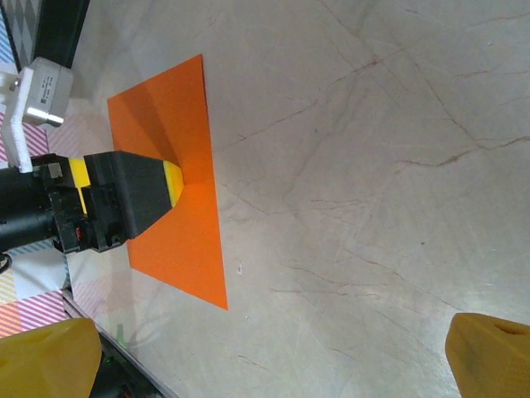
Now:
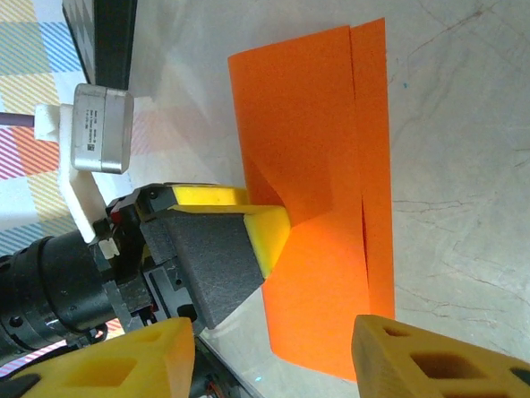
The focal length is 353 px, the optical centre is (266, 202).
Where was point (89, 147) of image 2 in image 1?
moved
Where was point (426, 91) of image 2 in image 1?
[339, 114]
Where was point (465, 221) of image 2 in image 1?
[362, 215]
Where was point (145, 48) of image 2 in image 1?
[91, 50]
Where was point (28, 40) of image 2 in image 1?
out of view
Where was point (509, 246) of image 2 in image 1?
[390, 233]
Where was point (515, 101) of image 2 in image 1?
[395, 127]
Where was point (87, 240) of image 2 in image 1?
moved
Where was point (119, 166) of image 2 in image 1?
moved
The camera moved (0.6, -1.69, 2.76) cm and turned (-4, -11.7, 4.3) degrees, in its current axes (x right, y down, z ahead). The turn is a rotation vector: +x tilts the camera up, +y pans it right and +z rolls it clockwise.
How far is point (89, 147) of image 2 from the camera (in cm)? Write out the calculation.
Match in image 1: it moved, so can't triangulate
Depth: about 17.4 cm
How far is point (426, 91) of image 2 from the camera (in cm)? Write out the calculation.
Match in image 1: (339, 114)
Lens distortion: small
With the camera's turn undone = (339, 114) rotated by (4, 11.7, -4.3) degrees = (413, 72)
Shift in y = 72 - 91 = -19 px
Pixels from centre = 72 - 202 = -130 px
Depth = (focal length * move down - pixels from centre * move ahead) / shift = (353 * (-1.69) - (-130) * 2.76) / (-19) = (-596.57 - (-358.8)) / (-19) = -237.77 / (-19) = 12.5 cm
